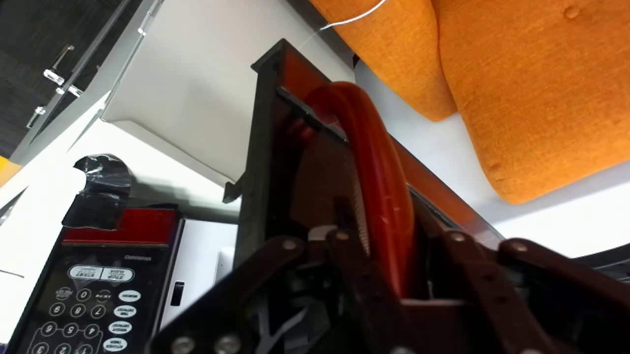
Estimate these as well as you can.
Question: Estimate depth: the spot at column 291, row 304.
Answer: From where the picture was taken, the spot at column 291, row 304 is about 12.0 centimetres away.

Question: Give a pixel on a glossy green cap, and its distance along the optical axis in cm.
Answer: There isn't a glossy green cap in this view.

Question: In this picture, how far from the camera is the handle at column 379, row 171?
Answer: Measured from the camera, the handle at column 379, row 171 is 15.0 centimetres away.

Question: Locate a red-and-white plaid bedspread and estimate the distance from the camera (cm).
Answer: I can't find the red-and-white plaid bedspread in this picture.

